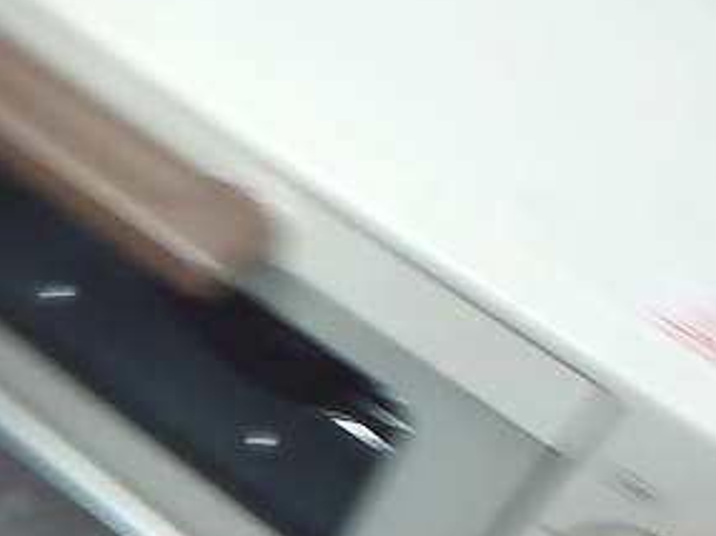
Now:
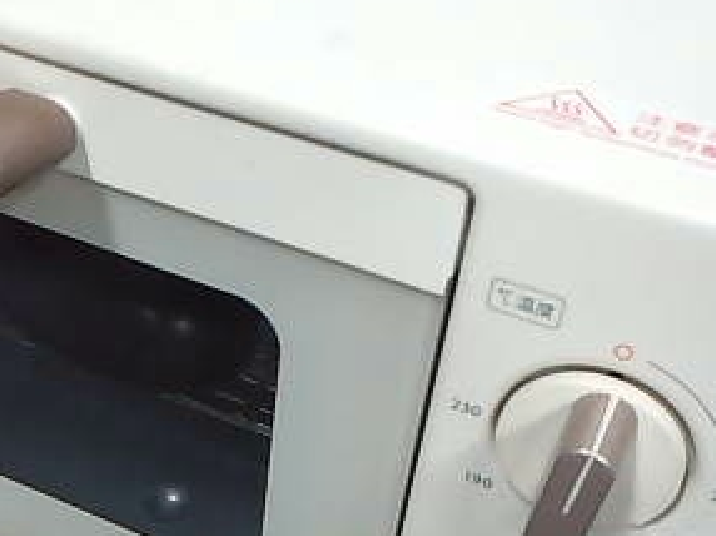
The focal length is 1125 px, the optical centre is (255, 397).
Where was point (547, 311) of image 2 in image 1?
[643, 496]
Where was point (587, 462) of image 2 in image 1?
out of view
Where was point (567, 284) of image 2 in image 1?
[669, 487]
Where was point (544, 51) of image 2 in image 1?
[704, 250]
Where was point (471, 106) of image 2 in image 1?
[630, 316]
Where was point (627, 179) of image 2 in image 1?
out of view
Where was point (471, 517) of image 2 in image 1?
out of view
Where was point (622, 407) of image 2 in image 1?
out of view
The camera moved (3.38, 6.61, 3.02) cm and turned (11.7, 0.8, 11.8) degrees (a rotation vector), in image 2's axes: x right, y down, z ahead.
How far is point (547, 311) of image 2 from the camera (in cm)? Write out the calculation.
Same point in image 1: (643, 496)
Lens distortion: small
With the camera's turn undone = (643, 496) rotated by (-11.7, -0.8, -11.8) degrees = (674, 648)
Disparity in y = 648 - 311 = 337 px
Pixels from centre = 648 - 397 = 251 px
Depth = (focal length * move down - pixels from centre * move ahead) / disparity = (1125 * 6.61 - 251 * 3.02) / 337 = (7436.25 - 758.02) / 337 = 6678.23 / 337 = 19.8 cm
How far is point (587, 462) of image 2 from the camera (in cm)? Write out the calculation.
Same point in image 1: out of view, so can't triangulate
Depth by eye ≈ 19.3 cm
